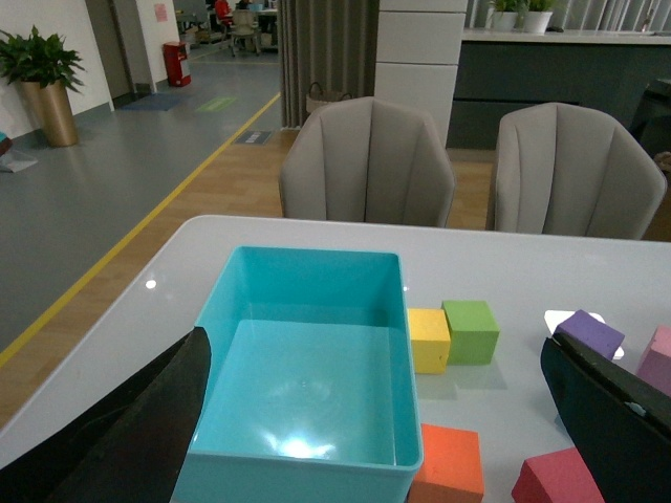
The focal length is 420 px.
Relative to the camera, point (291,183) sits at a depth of 38.3 in.
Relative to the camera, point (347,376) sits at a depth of 21.4 in.
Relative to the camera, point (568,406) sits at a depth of 3.5 in.
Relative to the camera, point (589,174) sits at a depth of 38.5 in.
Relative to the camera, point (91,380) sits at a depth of 21.2 in.
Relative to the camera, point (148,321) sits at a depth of 25.2 in.
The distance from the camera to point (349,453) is 17.7 in.
